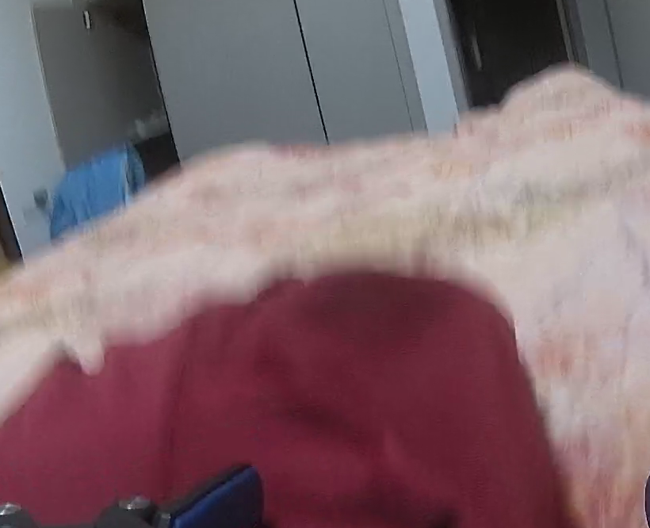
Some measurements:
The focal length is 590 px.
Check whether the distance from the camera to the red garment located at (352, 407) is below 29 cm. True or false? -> True
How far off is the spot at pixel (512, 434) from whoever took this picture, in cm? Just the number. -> 15.2
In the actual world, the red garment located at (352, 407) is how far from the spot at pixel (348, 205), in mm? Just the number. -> 544
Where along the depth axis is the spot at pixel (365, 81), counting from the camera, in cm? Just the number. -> 284.8
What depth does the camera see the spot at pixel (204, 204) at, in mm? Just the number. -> 1419
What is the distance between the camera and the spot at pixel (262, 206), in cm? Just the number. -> 104.3
